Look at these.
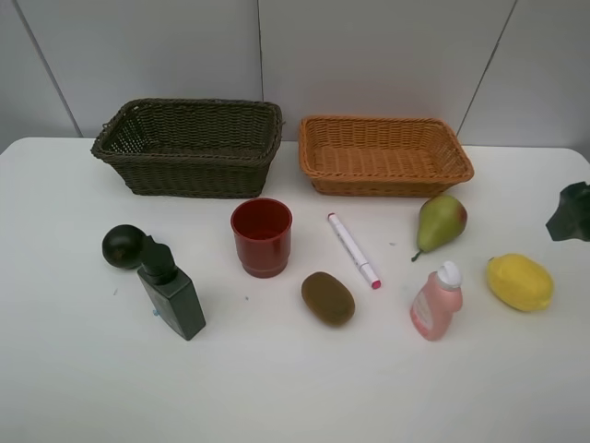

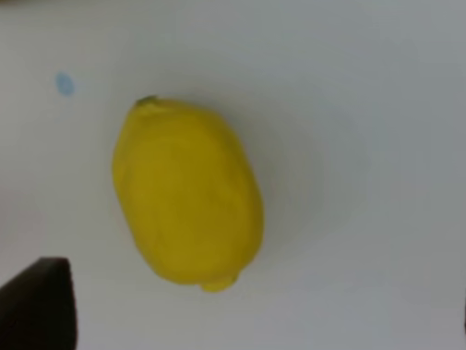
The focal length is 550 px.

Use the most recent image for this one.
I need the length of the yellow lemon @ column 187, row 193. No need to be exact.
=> 9 centimeters
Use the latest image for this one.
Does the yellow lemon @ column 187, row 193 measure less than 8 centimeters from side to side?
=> Yes
